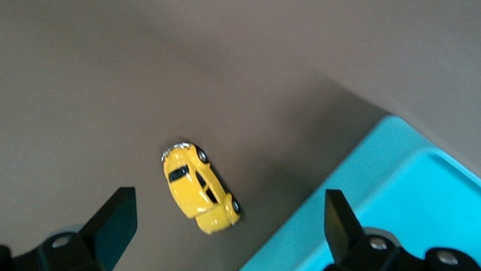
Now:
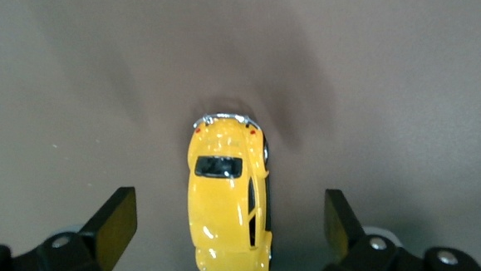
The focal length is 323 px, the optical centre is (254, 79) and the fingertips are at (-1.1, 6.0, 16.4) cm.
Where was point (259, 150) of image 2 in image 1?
[195, 156]
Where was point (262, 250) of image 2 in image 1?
[226, 204]
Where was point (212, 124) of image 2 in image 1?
[168, 154]
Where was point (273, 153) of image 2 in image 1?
[208, 152]
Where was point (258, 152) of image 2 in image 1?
[195, 157]
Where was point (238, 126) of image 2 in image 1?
[180, 150]
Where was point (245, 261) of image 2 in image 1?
[218, 213]
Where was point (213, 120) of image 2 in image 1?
[169, 152]
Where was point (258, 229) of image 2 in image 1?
[216, 194]
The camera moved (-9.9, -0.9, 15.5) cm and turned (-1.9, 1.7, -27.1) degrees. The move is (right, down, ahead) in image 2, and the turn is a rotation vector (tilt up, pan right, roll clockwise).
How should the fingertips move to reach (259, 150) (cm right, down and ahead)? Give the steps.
Same point in image 1: (195, 156)
Lens distortion: small
Without the rotation = (195, 156) rotated by (1.9, -1.7, 27.1) degrees = (160, 108)
Parallax in x = 160 - 259 = -99 px
Pixels from centre = 160 - 254 = -94 px
Depth = (focal length × move right - pixels from centre × move ahead) / parallax = (323 × (-9.9) - (-94) × 15.5) / (-99) = (-3197.7 - (-1457)) / (-99) = -1740.7 / (-99) = 17.6 cm
Right of the camera = (x - centre x) × depth / focal length = (259 - 254) × 17.6 / 323 = 0.3 cm
Down from the camera = (y - centre y) × depth / focal length = (150 - 79) × 17.6 / 323 = 3.9 cm
Offset = (right, down, depth) - fingertips = (0.3, 3.9, 17.6) - (-1.1, 6.0, 16.4) = (1.4, -2.1, 1.2) cm
Between the fingers? no
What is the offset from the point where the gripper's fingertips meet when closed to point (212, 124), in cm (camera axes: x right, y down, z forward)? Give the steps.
Same point in image 1: (168, 154)
Lens distortion: small
Without the rotation = (168, 154) rotated by (1.9, -1.7, 27.1) degrees = (136, 94)
Parallax in x = 136 - 212 = -76 px
Pixels from centre = 136 - 254 = -118 px
Depth = (focal length × move right - pixels from centre × move ahead) / parallax = (323 × (-9.9) - (-118) × 15.5) / (-76) = (-3197.7 - (-1829)) / (-76) = -1368.7 / (-76) = 18.0 cm
Right of the camera = (x - centre x) × depth / focal length = (212 - 254) × 18.0 / 323 = -2.3 cm
Down from the camera = (y - centre y) × depth / focal length = (124 - 79) × 18.0 / 323 = 2.5 cm
Offset = (right, down, depth) - fingertips = (-2.3, 2.5, 18.0) - (-1.1, 6.0, 16.4) = (-1.2, -3.5, 1.6) cm
Between the fingers? no
